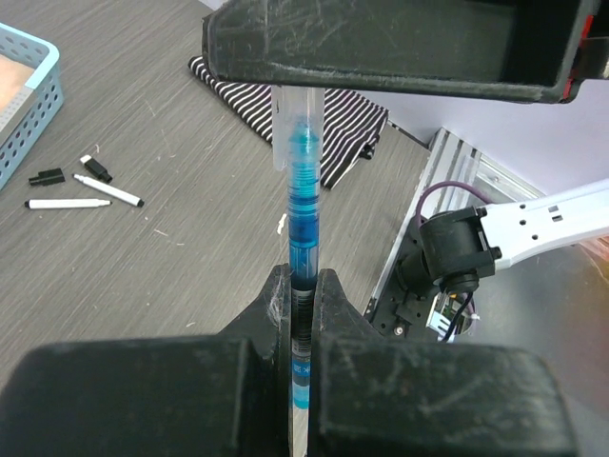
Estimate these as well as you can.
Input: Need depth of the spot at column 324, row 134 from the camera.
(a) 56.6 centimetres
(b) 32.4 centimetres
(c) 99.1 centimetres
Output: a
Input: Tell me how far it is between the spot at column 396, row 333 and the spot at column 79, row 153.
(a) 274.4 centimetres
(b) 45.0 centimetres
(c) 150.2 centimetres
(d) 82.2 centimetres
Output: b
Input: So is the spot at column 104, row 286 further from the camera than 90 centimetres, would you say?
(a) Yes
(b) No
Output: b
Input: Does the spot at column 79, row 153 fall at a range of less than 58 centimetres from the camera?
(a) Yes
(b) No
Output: a
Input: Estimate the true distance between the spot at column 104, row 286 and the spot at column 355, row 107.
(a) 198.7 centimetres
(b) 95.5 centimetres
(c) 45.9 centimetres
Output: c
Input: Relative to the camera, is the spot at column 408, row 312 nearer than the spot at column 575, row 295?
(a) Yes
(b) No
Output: a
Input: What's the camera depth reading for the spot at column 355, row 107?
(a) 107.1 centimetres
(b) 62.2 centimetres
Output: b
